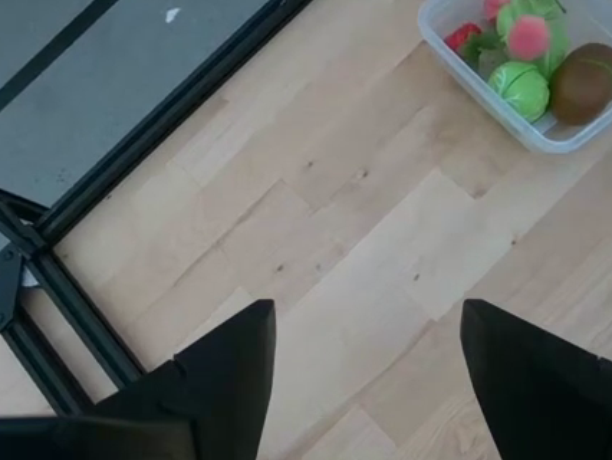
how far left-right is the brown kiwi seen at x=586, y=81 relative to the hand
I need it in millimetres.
right by 185

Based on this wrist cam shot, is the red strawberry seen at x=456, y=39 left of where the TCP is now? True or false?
False.

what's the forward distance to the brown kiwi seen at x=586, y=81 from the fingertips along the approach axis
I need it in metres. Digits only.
0.278

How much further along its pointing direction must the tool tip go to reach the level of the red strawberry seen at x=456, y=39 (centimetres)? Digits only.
34.2

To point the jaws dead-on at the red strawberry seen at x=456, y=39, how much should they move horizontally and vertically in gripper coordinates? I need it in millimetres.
right by 98 / up by 85

